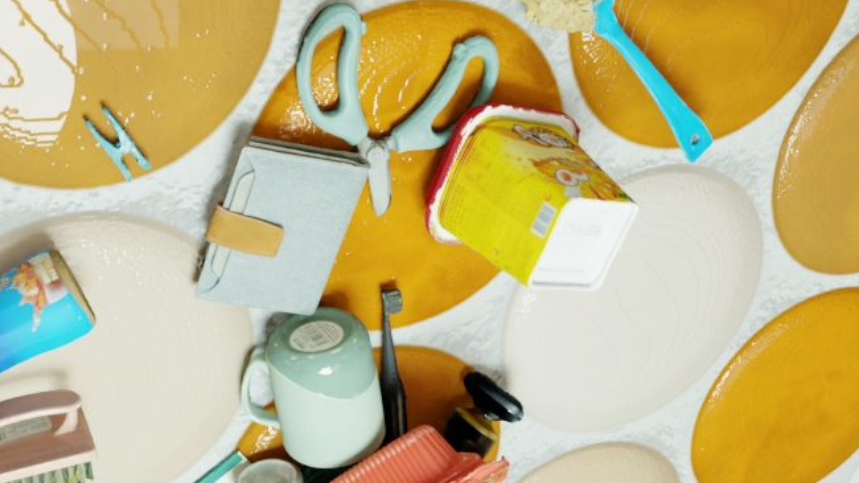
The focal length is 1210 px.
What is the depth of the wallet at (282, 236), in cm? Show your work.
Endpoints: (311, 147), (248, 307)
Physical span ≈ 12.5 cm
Span in pixels = √((311 − 248)² + (307 − 147)²) = 172 px
Depth = focal length × physical span ÷ span in pixels = 1210 × 12.5 ÷ 172 = 87.9 cm
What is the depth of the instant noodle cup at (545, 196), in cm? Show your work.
Endpoints: (445, 150), (624, 239)
Physical span ≈ 14.8 cm
Span in pixels = √((624 − 445)² + (239 − 150)²) = 200 px
Depth = focal length × physical span ÷ span in pixels = 1210 × 14.8 ÷ 200 = 89.5 cm
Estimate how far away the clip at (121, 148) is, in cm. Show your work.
Endpoints: (100, 106), (149, 170)
Physical span ≈ 5.4 cm
Span in pixels = √((149 − 100)² + (170 − 106)²) = 81 px
Depth = focal length × physical span ÷ span in pixels = 1210 × 5.4 ÷ 81 = 80.7 cm
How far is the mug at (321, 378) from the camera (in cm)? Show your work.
Endpoints: (321, 307), (320, 468)
Physical span ≈ 12.7 cm
Span in pixels = √((321 − 320)² + (468 − 307)²) = 161 px
Depth = focal length × physical span ÷ span in pixels = 1210 × 12.7 ÷ 161 = 95.4 cm
